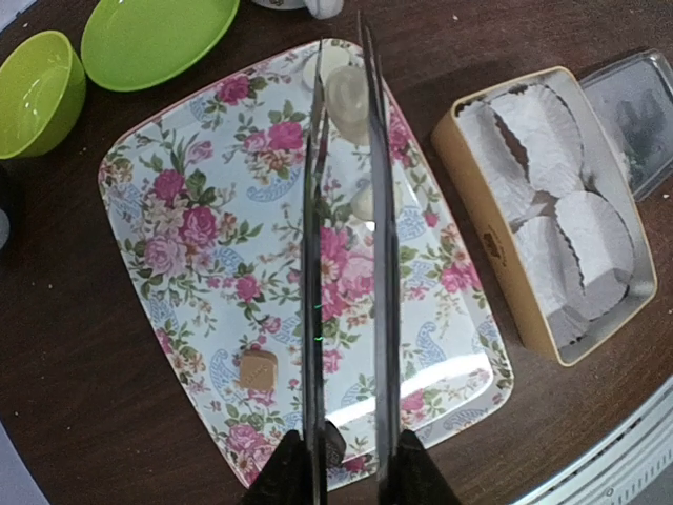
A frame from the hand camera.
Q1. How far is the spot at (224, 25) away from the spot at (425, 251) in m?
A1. Around 0.229m.

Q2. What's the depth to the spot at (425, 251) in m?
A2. Around 0.238m.

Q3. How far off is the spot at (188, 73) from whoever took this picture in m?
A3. Around 0.235m.

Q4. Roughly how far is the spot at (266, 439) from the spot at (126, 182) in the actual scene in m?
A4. Around 0.218m.

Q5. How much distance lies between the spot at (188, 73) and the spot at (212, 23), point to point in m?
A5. Around 0.047m.

